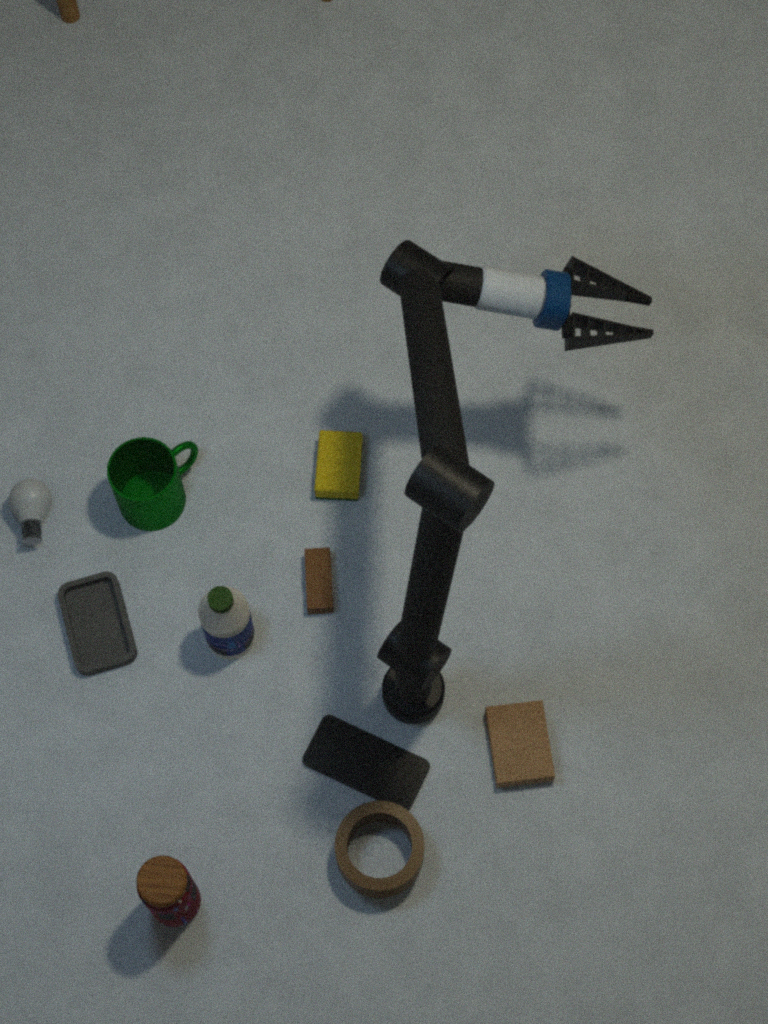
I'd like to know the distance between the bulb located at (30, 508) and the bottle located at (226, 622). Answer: Approximately 0.32 metres
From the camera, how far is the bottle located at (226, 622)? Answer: Approximately 1.99 metres
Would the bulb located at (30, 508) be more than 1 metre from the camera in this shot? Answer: Yes
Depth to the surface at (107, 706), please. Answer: Approximately 2.06 metres
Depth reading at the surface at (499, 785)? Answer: Approximately 2.01 metres
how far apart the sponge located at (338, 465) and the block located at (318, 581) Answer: Approximately 0.16 metres
